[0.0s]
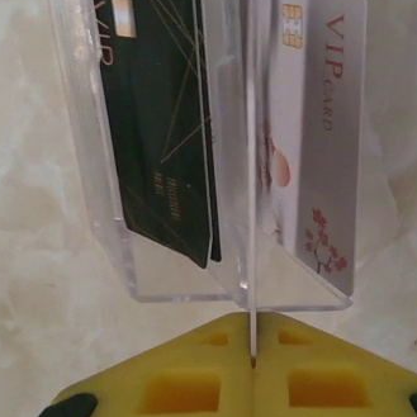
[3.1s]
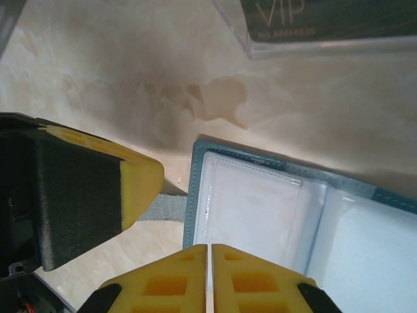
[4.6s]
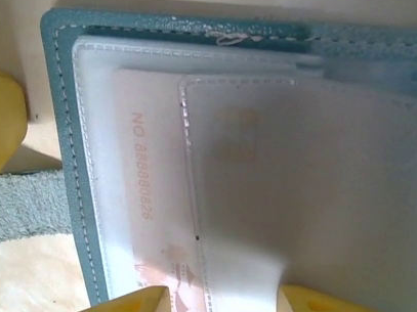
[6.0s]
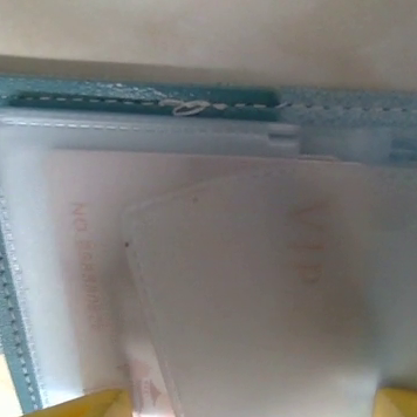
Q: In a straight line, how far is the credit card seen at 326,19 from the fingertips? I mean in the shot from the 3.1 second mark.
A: Around 0.103 m to the credit card seen at 326,19.
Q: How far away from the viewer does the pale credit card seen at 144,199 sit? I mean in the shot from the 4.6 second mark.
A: Roughly 0.098 m from the viewpoint.
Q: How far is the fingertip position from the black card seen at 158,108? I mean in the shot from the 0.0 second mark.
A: Around 0.075 m to the black card seen at 158,108.
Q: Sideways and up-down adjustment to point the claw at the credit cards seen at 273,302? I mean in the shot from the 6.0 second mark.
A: 0.003 m right and 0.025 m up in the tool frame.
